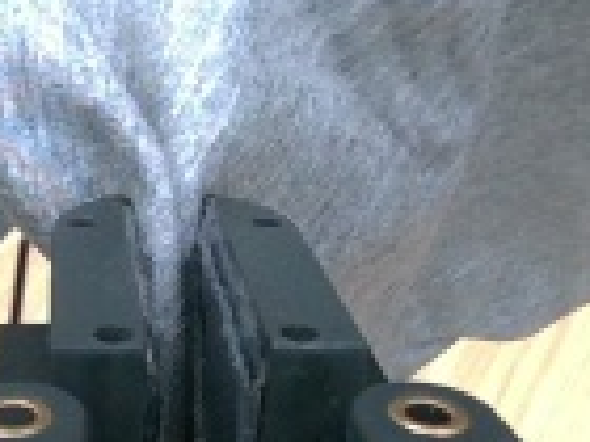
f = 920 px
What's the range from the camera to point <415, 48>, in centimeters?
15.2 cm
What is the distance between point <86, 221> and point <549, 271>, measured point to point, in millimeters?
143 mm
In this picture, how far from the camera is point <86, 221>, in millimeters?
103 mm
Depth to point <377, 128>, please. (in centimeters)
14.9 cm
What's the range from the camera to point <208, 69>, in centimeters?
11.7 cm
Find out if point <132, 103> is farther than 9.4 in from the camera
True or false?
false
